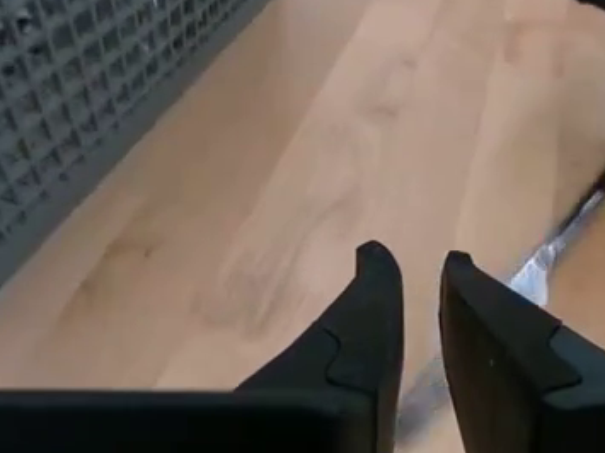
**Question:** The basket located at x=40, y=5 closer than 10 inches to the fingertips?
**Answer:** yes

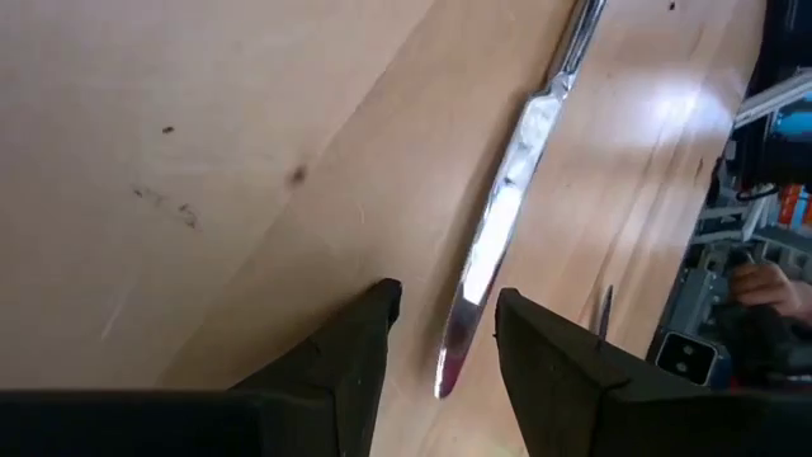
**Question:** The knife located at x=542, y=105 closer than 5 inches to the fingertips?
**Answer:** yes

